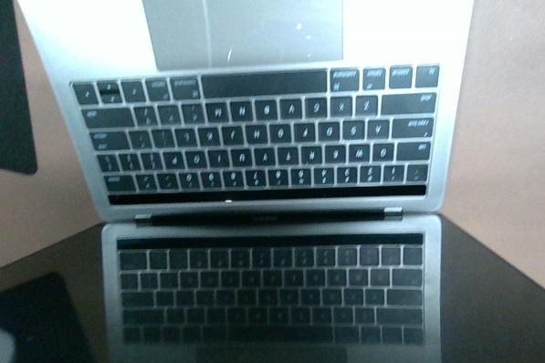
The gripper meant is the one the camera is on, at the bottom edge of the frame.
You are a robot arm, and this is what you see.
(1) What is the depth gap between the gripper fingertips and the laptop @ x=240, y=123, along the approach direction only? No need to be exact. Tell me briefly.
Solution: Approx. 0.12 m.
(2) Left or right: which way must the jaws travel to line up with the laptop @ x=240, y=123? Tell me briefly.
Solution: I'd say left.
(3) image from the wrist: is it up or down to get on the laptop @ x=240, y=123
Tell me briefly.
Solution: Up, toward the laptop @ x=240, y=123.
